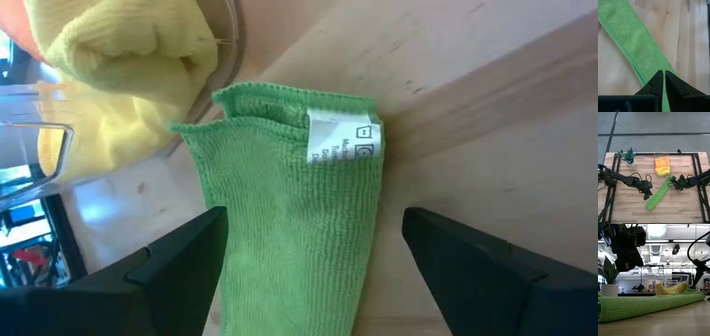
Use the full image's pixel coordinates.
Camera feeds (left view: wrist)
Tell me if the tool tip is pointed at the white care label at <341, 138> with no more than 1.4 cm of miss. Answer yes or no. No.
